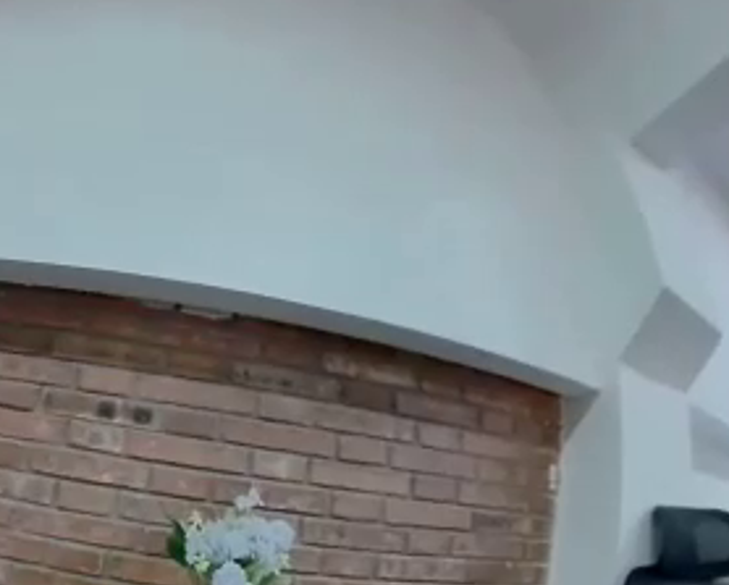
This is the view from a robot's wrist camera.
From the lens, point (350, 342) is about 902 mm away.
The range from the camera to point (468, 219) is 1026 mm.
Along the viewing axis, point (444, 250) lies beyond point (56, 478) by 443 mm.
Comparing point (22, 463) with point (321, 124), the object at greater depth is point (321, 124).
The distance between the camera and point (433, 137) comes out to 1116 mm.
